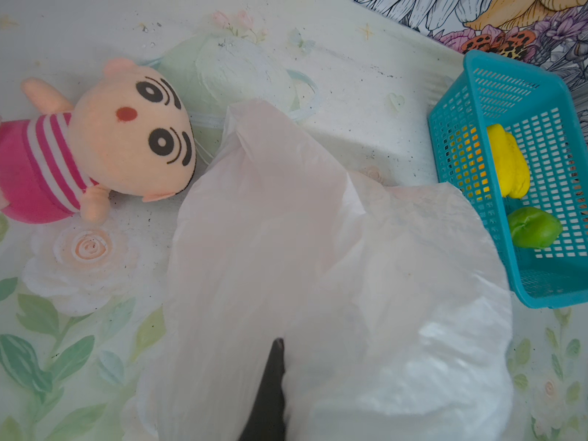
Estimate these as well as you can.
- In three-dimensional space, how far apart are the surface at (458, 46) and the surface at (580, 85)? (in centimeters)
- 35 centimeters
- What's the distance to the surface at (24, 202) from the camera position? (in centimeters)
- 20 centimeters
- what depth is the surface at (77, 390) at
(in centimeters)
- 23 centimeters
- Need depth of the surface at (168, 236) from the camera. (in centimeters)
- 28 centimeters
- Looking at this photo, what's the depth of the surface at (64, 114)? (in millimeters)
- 213 millimeters
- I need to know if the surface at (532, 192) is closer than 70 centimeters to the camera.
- Yes
